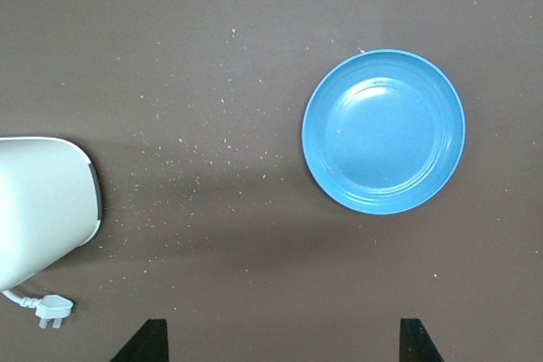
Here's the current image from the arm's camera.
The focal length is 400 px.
So is the blue plate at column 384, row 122 left of the fingers, or right of them? Answer in JSON.
Answer:
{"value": "right"}
Is the blue plate still farther away than 0.7 meters along the line the tool tip is pointing? Answer in JSON.
Answer:
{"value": false}
How much higher or lower than the tool line is the blue plate, as seen by the wrist camera in metres? Answer in JSON. Use signs: + is up.
Answer:
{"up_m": 0.102}
